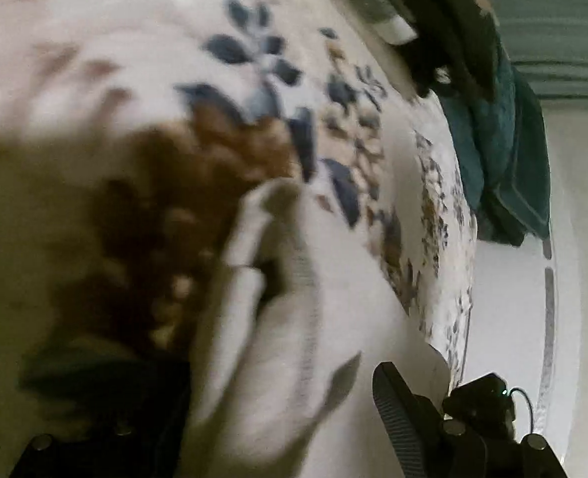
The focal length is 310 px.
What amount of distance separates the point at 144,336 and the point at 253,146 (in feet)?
0.30

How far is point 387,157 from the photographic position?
0.27 m

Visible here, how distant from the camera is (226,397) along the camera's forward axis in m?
0.09

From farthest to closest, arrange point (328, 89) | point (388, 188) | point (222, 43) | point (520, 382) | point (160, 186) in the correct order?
point (520, 382), point (388, 188), point (328, 89), point (222, 43), point (160, 186)

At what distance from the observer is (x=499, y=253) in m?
0.99

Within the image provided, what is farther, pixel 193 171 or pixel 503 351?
pixel 503 351

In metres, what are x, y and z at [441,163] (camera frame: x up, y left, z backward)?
(0.149, -0.272, -0.513)

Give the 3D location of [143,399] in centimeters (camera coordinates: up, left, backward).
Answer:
(-5.0, 4.8, -7.9)

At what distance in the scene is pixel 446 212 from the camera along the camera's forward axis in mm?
516

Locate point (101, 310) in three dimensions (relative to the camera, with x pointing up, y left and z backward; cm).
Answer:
(-1.9, 5.6, -7.4)

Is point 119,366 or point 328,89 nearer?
point 119,366

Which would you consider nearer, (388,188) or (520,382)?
(388,188)

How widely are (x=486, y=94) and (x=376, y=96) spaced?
183mm

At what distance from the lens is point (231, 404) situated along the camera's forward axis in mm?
83

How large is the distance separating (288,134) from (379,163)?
124mm

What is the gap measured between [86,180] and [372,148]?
21.9cm

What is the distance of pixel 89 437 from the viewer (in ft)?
0.20

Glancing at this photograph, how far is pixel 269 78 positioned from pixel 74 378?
0.510 feet

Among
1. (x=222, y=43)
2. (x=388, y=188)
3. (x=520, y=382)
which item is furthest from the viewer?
(x=520, y=382)

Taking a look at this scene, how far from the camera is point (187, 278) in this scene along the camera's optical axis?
0.328ft

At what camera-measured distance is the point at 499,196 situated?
754mm

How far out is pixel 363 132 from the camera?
231 millimetres

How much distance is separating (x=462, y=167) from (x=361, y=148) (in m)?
0.65
